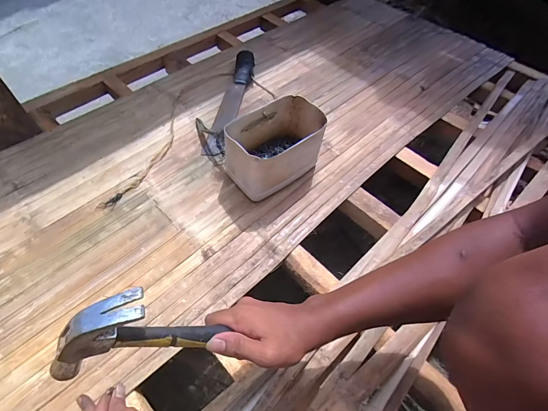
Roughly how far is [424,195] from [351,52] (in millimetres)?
545

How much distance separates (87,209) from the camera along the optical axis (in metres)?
0.586

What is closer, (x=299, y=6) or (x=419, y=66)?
(x=419, y=66)

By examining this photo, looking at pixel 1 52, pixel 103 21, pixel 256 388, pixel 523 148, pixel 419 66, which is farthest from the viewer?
pixel 103 21

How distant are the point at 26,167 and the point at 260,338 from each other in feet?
2.031

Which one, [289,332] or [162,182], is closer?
[289,332]

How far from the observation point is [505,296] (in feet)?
0.602

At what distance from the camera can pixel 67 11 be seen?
63.09 inches

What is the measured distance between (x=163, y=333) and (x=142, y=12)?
184.9cm

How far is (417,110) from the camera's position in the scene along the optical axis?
0.832 metres

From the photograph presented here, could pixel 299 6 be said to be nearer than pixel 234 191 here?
No

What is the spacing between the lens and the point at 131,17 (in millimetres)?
1584

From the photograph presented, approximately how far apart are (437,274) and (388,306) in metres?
0.056

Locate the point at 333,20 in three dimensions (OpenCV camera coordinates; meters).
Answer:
(0.198, -0.625, 1.084)

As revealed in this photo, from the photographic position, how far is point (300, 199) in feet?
2.118

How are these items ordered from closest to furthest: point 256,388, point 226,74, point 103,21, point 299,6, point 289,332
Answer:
point 289,332 < point 256,388 < point 226,74 < point 299,6 < point 103,21

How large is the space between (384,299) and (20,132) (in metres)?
0.779

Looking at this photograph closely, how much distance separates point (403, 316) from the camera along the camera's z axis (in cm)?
33.8

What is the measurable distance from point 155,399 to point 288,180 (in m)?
0.575

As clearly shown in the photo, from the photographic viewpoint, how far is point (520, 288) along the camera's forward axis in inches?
7.00

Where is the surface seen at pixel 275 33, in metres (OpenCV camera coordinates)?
(0.002, -0.539, 0.995)

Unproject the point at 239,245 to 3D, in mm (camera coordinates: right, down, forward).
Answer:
(-64, 74, 576)

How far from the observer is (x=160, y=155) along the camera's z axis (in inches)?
26.48
